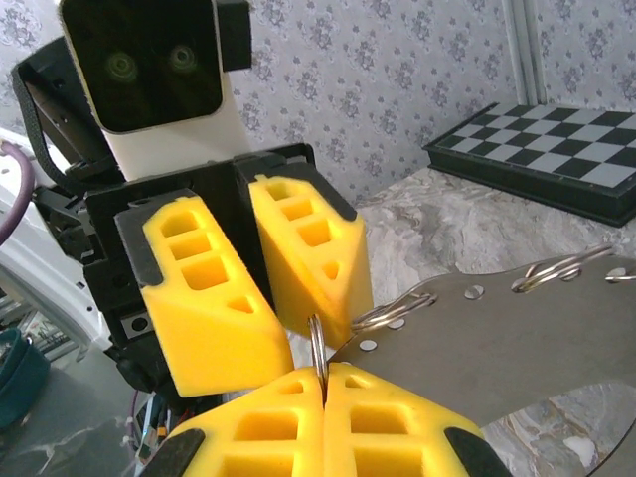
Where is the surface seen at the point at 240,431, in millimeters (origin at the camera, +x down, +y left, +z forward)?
(34, 14, 69)

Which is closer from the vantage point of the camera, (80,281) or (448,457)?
(448,457)

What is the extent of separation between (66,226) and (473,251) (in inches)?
17.73

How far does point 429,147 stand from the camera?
28.00 inches

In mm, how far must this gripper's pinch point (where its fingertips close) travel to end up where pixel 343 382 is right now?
13

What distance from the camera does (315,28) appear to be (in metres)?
0.65

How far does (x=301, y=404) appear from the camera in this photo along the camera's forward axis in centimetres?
7.2

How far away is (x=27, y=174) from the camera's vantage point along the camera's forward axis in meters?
0.27

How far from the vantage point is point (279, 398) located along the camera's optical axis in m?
0.07

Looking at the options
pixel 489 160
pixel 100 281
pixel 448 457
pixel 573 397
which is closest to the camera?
pixel 448 457

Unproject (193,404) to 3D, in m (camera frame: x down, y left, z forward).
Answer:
(0.203, 0.154, 0.471)

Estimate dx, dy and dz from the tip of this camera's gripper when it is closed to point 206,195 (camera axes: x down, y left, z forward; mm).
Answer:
(-52, 43, 52)

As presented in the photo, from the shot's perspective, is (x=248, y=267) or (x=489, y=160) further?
(x=489, y=160)

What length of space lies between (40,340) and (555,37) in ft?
3.82

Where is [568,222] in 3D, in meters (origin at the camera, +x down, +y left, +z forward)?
(-0.021, -0.311, 0.479)

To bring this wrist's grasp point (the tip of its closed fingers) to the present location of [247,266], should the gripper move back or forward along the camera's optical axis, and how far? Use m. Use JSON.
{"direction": "forward", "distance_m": 0.066}

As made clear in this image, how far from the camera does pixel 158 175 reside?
0.461 feet

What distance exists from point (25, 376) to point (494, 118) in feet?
3.10

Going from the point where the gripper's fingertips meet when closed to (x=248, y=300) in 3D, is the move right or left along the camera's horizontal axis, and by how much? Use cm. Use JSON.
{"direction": "left", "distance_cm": 1.8}

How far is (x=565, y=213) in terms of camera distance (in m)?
0.49

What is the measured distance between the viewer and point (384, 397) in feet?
0.24

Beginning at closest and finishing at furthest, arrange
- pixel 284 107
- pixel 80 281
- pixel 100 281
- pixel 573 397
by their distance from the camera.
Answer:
1. pixel 100 281
2. pixel 573 397
3. pixel 80 281
4. pixel 284 107

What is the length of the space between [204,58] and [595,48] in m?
0.74

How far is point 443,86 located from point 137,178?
0.73 metres

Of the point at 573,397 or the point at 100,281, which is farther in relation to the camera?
the point at 573,397

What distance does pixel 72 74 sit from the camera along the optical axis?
178mm

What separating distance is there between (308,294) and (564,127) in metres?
0.62
